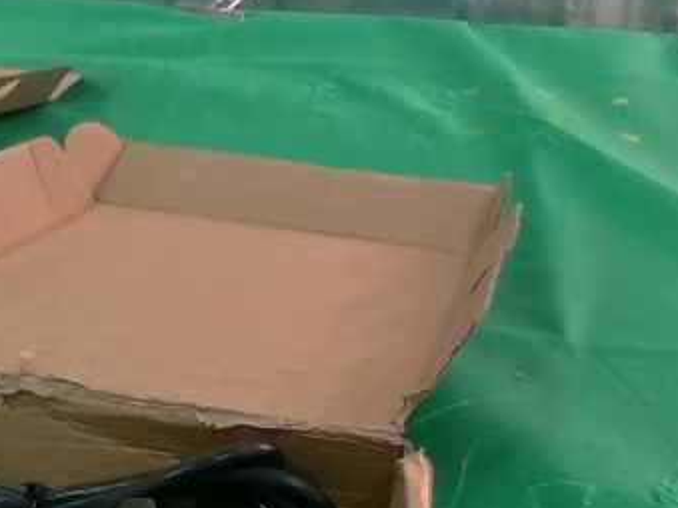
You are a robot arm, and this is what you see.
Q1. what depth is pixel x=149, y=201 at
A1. The camera is 46.3 centimeters from pixel x=149, y=201.

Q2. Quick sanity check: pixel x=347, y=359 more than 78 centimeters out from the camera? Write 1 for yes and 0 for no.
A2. 0

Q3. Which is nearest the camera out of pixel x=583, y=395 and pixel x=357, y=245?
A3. Pixel x=583, y=395 is the nearer one.

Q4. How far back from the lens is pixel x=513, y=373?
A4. It's roughly 34.3 centimeters from the lens.

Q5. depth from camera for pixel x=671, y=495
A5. Approximately 28.8 centimeters.

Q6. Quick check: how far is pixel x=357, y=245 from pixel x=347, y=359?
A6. Around 10.6 centimeters, point to point.

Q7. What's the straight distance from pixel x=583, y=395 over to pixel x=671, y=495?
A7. Best guess: 5.5 centimeters.

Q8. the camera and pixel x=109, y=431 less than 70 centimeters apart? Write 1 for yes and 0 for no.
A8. 1

